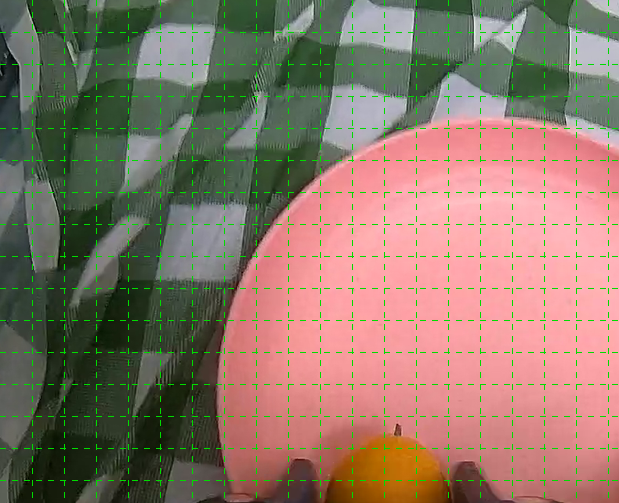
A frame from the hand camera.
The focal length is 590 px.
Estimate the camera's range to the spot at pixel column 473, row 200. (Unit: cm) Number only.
20.4
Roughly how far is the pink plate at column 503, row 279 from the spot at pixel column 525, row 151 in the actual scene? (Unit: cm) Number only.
5.0
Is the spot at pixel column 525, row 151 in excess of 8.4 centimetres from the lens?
Yes.
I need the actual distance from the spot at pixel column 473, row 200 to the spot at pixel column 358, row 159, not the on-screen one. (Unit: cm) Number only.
4.5
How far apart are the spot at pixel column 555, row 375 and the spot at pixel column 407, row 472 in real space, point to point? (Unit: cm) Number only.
7.9
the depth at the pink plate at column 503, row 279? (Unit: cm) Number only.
19.4
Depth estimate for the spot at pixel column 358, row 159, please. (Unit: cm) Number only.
19.4
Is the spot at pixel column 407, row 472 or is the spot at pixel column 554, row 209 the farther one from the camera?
spot at pixel column 554, row 209
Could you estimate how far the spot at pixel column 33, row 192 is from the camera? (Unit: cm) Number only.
18.7
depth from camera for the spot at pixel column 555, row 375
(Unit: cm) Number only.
17.9
